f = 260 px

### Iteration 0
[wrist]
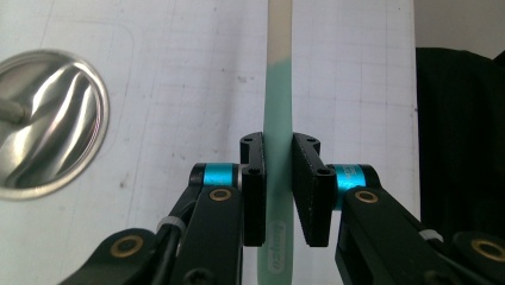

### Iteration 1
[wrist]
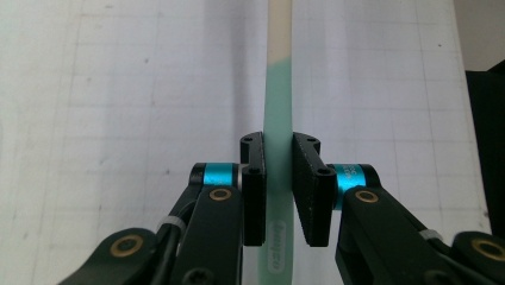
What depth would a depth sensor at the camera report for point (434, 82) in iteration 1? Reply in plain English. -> It's roughly 15.9 cm from the lens.
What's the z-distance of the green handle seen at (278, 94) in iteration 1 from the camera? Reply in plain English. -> That's 10.1 cm.
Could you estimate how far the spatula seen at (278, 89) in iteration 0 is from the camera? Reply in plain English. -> That's 10.4 cm.
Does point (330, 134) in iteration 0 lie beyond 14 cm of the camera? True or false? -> True.
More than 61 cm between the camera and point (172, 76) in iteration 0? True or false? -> False.
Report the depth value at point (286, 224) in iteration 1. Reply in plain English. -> About 9.3 cm.
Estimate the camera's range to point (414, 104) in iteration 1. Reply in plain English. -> Close to 15.6 cm.
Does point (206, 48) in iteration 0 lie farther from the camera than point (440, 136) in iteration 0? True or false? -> False.
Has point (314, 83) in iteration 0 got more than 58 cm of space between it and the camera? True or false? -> False.
